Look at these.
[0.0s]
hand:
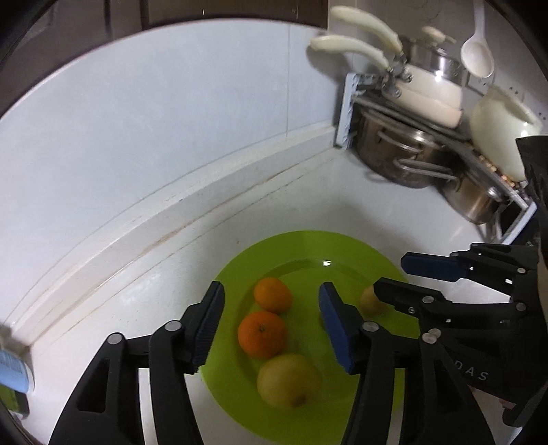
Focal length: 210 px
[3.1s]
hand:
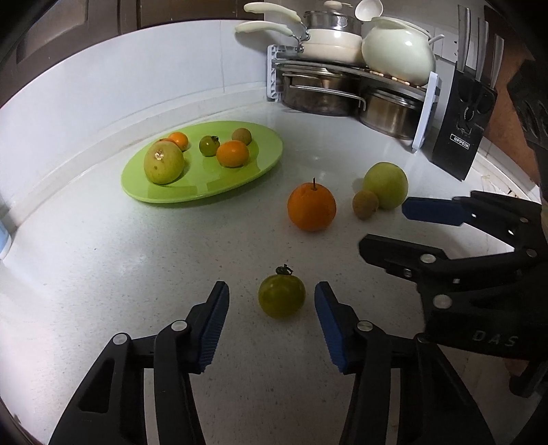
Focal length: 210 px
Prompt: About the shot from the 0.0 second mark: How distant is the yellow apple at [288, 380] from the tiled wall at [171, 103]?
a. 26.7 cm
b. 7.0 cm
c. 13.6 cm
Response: a

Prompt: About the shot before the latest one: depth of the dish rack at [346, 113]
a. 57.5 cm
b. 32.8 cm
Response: b

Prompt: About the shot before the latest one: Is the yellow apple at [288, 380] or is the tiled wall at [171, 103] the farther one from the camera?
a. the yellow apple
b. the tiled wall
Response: b

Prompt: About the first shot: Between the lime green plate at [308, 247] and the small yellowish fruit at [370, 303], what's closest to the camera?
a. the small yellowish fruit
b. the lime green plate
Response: a

